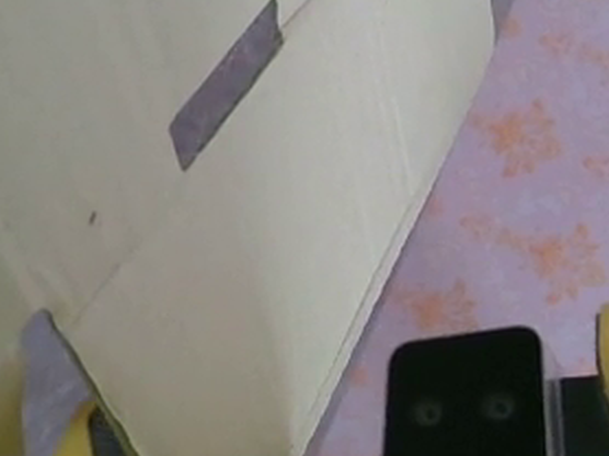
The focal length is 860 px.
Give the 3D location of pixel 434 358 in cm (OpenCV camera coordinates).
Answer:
(3.4, 3.4, 23.4)

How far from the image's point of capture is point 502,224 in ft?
2.088

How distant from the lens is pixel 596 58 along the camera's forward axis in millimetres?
621

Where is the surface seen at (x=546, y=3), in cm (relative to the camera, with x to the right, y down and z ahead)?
(17.5, -16.3, 63.4)

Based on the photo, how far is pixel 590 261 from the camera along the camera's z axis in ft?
2.016

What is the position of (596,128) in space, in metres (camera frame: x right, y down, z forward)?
(0.204, -0.070, 0.618)

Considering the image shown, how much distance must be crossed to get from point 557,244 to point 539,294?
0.038 meters

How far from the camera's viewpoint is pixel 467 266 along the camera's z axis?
643 millimetres

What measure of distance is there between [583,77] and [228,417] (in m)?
0.582

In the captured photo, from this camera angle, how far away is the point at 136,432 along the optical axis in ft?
0.260

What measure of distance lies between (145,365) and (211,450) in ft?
0.045

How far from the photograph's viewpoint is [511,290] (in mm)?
631

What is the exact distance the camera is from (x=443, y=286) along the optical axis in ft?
2.126

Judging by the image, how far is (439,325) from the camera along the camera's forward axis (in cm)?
64.7

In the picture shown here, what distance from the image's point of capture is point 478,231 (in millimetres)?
642
